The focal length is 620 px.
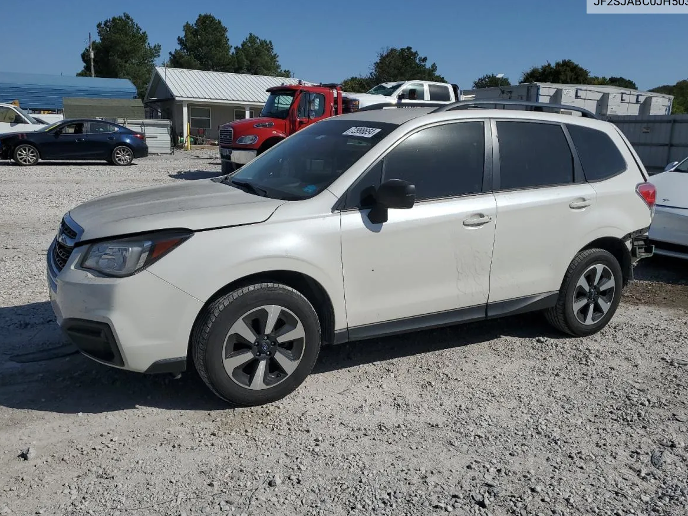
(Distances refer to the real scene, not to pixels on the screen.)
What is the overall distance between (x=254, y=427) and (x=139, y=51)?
70.5 meters

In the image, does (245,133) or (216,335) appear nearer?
(216,335)

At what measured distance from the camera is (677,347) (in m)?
5.07

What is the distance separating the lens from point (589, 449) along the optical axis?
135 inches

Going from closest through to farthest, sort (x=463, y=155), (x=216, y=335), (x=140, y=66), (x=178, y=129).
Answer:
(x=216, y=335) → (x=463, y=155) → (x=178, y=129) → (x=140, y=66)

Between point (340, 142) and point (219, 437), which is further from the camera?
point (340, 142)

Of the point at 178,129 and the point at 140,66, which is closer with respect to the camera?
the point at 178,129

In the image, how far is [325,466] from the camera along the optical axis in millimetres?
3220

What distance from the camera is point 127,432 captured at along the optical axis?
352cm

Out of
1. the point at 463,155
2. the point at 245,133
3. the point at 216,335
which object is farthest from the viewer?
the point at 245,133

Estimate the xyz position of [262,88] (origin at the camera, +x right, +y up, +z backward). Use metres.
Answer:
(-5.47, 11.42, -41.72)

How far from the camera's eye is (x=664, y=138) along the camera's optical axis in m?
16.5

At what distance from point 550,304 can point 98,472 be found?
346 centimetres

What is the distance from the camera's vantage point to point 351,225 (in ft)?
12.9

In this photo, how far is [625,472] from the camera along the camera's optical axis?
10.6 feet

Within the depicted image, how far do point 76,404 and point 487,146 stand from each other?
3.30 m

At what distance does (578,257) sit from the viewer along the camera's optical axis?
4.91m

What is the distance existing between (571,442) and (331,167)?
91.1 inches

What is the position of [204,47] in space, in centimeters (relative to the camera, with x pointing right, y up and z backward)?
(-1529, 2303, -6797)

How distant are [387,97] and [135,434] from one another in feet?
60.4

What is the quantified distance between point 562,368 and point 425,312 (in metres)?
1.19

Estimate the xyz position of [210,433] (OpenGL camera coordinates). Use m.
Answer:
(-0.76, -1.01, -3.52)

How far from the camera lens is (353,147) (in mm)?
4331
